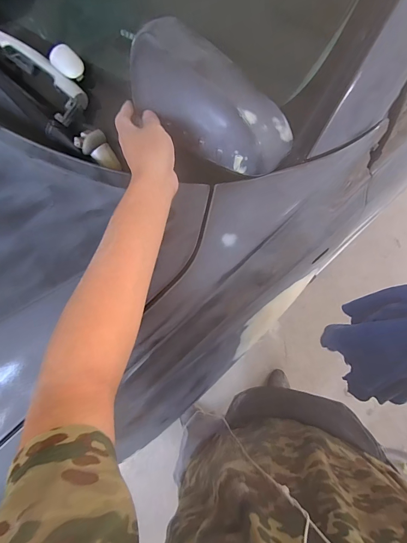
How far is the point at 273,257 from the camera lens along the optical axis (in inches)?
18.83

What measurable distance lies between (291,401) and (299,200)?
354mm

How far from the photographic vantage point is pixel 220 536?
243mm

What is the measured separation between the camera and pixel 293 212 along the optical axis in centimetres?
44.0

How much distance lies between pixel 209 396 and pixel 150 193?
45.23 inches

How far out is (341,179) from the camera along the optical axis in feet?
1.556

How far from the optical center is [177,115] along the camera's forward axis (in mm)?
407

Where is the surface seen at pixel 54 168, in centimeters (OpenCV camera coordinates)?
(-21.5, -14.9, 45.1)

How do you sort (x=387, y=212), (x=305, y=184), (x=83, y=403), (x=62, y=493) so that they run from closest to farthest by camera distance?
(x=62, y=493), (x=83, y=403), (x=305, y=184), (x=387, y=212)

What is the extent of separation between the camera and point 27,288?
16.77 inches

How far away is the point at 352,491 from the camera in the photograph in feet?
0.982

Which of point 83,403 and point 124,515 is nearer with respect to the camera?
point 124,515

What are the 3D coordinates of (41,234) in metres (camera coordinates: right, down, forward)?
(-0.230, -0.052, 0.442)

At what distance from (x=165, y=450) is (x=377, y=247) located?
4.393 ft

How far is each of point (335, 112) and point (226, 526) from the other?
48.4 centimetres

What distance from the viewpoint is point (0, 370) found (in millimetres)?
419

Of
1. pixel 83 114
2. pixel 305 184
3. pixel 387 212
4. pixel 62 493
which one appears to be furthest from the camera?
pixel 387 212

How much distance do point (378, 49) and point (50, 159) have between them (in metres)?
0.464

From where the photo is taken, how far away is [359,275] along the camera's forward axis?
5.003ft

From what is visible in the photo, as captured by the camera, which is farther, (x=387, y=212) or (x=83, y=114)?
(x=387, y=212)

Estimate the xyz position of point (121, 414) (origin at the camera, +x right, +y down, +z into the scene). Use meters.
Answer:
(-0.135, 0.236, 0.513)

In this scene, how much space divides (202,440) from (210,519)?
0.311m

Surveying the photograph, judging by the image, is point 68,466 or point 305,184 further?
point 305,184
